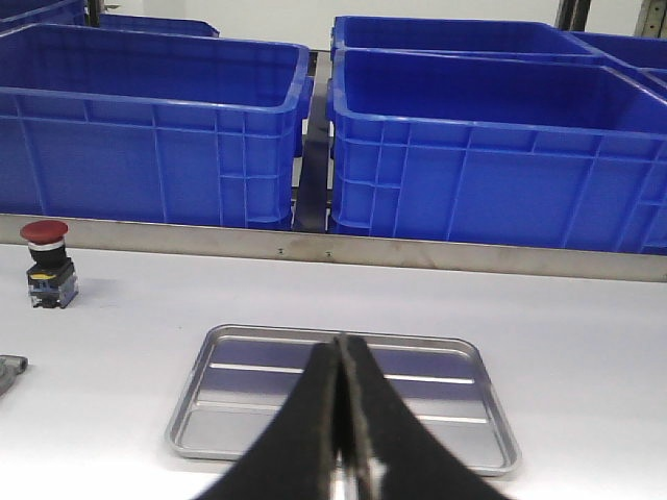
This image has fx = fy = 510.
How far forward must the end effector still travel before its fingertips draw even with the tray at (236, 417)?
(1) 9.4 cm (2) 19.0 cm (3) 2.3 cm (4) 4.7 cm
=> 2
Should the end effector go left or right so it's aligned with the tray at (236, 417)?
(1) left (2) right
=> 1
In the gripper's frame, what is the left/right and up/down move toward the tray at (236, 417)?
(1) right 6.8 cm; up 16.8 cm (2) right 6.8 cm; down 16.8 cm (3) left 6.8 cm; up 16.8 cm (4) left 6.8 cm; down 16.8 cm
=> 4
